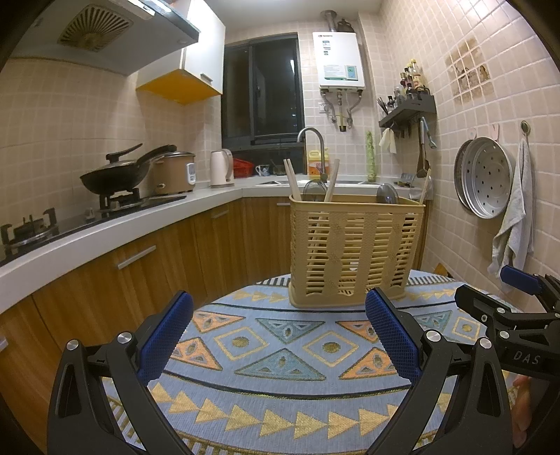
I want to know how far the spot at (189, 256) is from the camera.
A. 118.9 cm
B. 350.6 cm
C. 69.2 cm
D. 204.2 cm
Answer: C.
How much is the distance from the spot at (378, 352) to the spot at (343, 118)?
A. 443.6 cm
B. 266.6 cm
C. 160.2 cm
D. 738.2 cm
Answer: C.
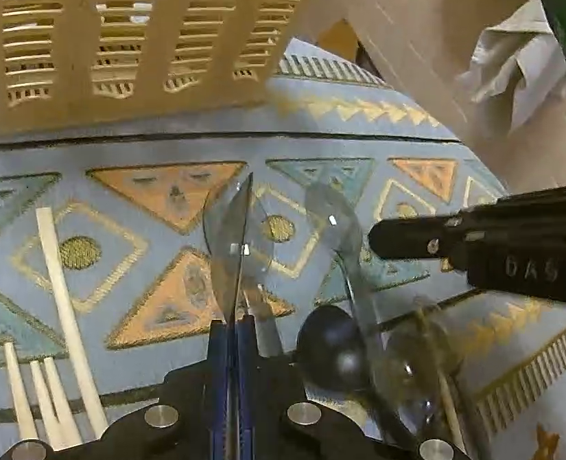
I want to know how far the spot at (187, 352) is from the camera.
A. 172.1 cm
B. 36.5 cm
C. 79.3 cm
D. 16.8 cm
Answer: D.
How much is the distance from the spot at (213, 418) to the spot at (124, 116)?
A. 18.5 cm
B. 5.1 cm
C. 9.7 cm
Answer: A.
